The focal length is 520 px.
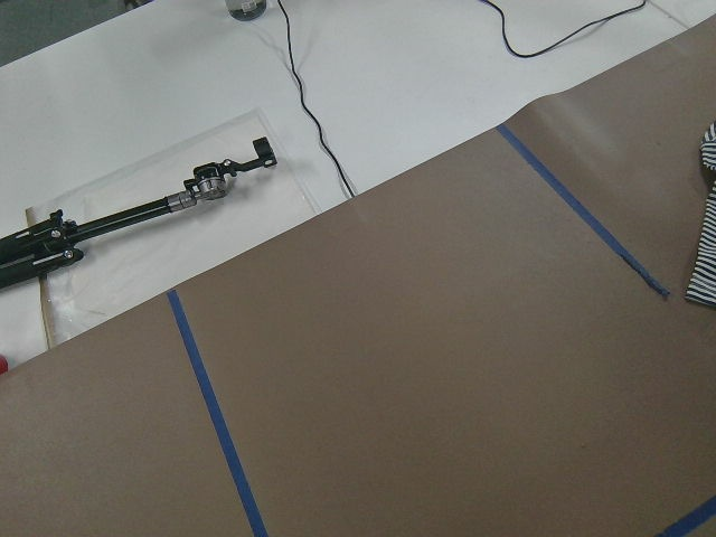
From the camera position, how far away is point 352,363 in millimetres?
478

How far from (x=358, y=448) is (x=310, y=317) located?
0.132 meters

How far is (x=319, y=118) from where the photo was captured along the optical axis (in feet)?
2.540

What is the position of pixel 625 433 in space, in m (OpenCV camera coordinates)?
(0.216, 0.131, 0.420)

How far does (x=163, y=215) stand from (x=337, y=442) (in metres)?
0.434

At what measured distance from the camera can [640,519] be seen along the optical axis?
0.390 m

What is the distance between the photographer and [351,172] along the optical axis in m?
0.716

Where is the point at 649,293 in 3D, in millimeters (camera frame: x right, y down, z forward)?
(265, 20, 473)

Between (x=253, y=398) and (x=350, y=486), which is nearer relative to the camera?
(x=350, y=486)

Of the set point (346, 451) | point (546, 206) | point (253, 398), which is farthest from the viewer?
point (546, 206)

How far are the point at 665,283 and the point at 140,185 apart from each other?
67.1 centimetres

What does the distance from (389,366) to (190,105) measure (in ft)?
1.877

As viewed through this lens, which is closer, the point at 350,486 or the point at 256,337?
the point at 350,486

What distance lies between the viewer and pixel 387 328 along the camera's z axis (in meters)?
0.490

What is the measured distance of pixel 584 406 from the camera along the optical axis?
0.434m

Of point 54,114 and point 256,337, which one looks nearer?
point 256,337

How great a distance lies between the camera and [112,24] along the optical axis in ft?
3.117

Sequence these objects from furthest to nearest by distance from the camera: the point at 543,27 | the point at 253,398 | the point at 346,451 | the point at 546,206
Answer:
the point at 543,27, the point at 546,206, the point at 253,398, the point at 346,451

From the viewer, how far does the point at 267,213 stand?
0.701m

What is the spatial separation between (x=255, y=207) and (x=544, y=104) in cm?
38.4

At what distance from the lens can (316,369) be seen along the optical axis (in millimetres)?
480

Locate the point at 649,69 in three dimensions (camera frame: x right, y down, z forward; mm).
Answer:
(337, -234, 600)

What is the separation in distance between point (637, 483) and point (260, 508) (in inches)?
11.79
